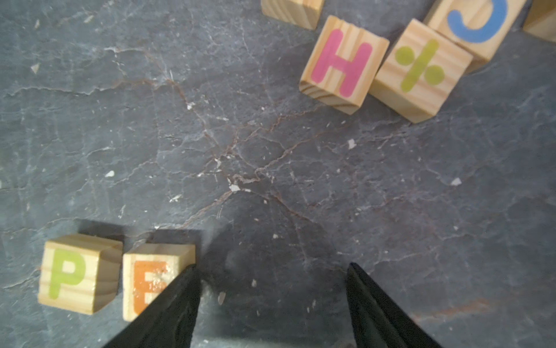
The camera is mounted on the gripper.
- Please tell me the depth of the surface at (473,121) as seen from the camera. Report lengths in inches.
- The camera is separated from the surface at (473,121) by 3.8 inches.
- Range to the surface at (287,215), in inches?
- From the lens, the surface at (287,215) is about 4.0 inches away.
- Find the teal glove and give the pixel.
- I can't see the teal glove here.
